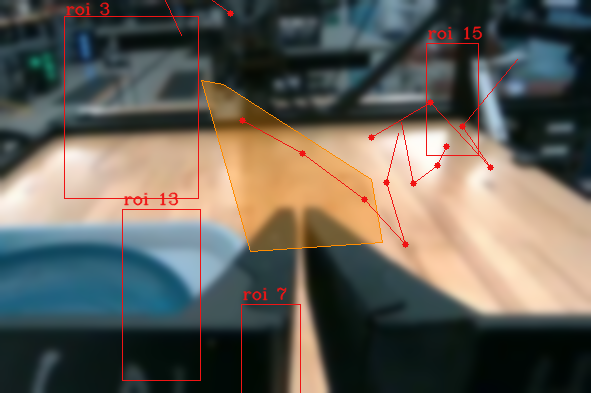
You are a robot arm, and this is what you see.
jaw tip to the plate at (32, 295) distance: 0.322 m.
